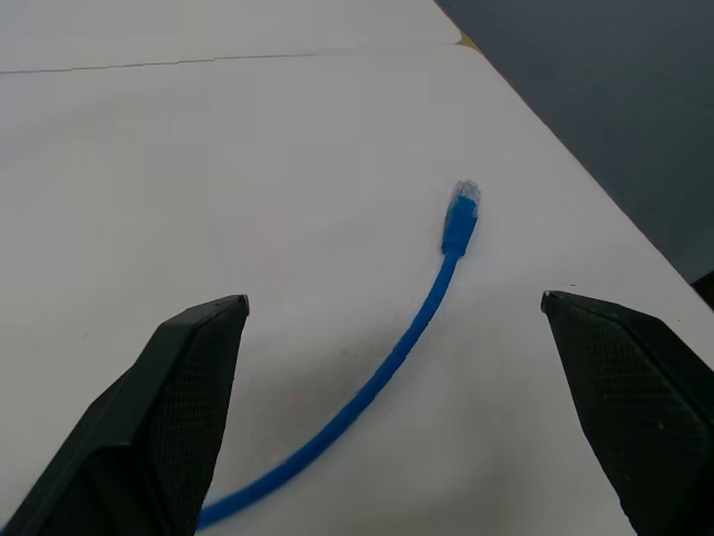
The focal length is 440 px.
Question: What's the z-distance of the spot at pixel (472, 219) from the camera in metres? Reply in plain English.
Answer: The depth of the spot at pixel (472, 219) is 0.191 m.

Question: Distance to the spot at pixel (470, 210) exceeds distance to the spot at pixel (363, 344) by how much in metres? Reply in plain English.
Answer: Relative to the camera, the spot at pixel (470, 210) is deeper than the spot at pixel (363, 344) by 0.031 m.

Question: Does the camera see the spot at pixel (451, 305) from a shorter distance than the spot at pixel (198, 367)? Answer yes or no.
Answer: No

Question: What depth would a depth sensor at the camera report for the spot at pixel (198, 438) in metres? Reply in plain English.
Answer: Looking through the camera, the spot at pixel (198, 438) is about 0.072 m away.

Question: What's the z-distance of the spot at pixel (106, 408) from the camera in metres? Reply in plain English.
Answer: Looking through the camera, the spot at pixel (106, 408) is about 0.060 m away.

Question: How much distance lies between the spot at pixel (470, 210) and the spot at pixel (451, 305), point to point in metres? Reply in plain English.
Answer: The spot at pixel (470, 210) and the spot at pixel (451, 305) are 0.044 m apart.

